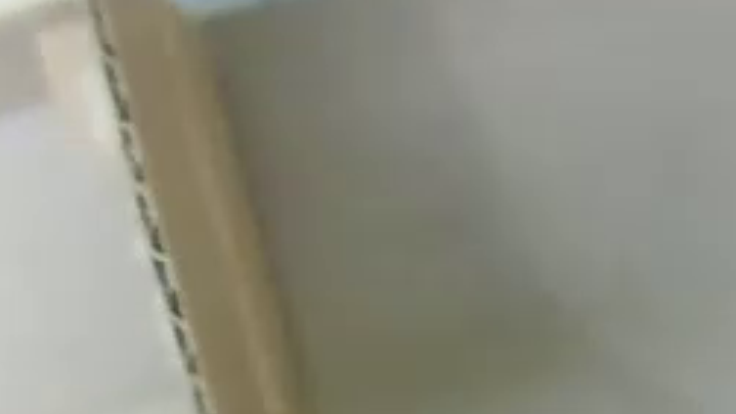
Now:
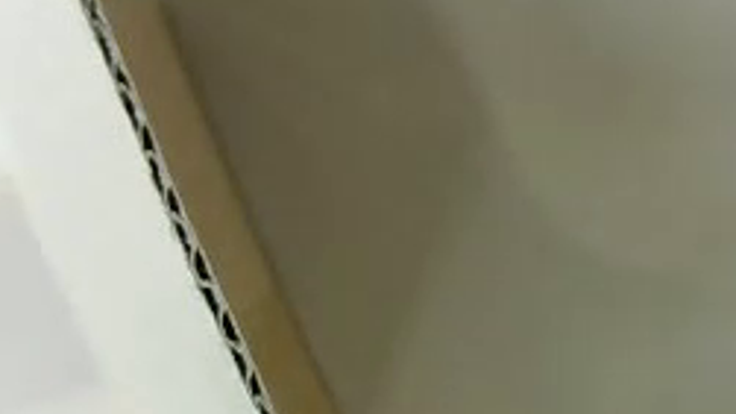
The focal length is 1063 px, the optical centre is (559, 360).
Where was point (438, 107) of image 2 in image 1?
[462, 182]
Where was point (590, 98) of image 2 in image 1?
[597, 186]
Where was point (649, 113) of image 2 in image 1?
[646, 203]
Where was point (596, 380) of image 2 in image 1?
out of view
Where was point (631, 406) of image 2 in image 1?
out of view
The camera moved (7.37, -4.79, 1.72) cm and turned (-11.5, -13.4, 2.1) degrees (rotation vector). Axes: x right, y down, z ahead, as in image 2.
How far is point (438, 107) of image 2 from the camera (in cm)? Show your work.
Same point in image 1: (462, 182)
Lens distortion: small
With the camera's turn undone = (462, 182) rotated by (11.5, 13.4, -2.1) degrees = (703, -51)
Shift in x = 703 - 438 = 265 px
Pixels from centre = 703 - 559 = 144 px
Depth = (focal length × move right - pixels from centre × move ahead) / shift = (1063 × 7.37 - 144 × 1.72) / 265 = (7834.31 - 247.68) / 265 = 7586.63 / 265 = 28.6 cm
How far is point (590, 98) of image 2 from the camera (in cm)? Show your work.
Same point in image 1: (597, 186)
Lens distortion: small
With the camera's turn undone = (597, 186) rotated by (11.5, 13.4, -2.1) degrees = (852, -62)
Shift in x = 852 - 590 = 262 px
Pixels from centre = 852 - 559 = 293 px
Depth = (focal length × move right - pixels from centre × move ahead) / shift = (1063 × 7.37 - 293 × 1.72) / 262 = (7834.31 - 503.96) / 262 = 7330.35 / 262 = 28.0 cm
